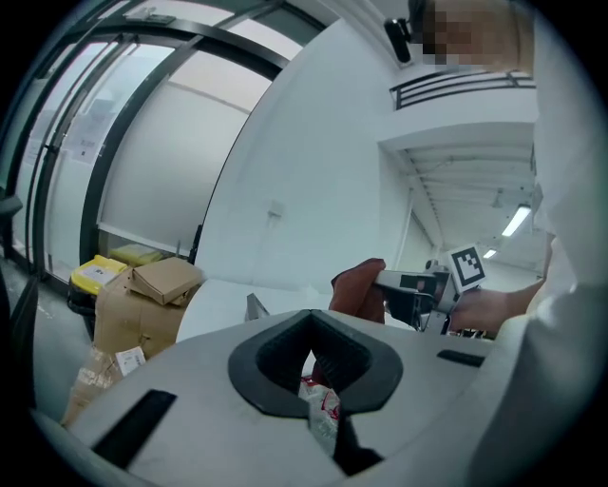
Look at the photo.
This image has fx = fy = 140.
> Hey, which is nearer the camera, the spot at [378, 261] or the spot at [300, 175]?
spot at [378, 261]
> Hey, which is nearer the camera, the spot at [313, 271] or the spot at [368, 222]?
spot at [313, 271]
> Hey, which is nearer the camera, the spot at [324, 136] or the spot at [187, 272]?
spot at [187, 272]
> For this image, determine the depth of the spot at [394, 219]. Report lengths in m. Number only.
1.706
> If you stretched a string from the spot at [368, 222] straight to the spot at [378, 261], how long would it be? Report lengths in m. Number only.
1.269
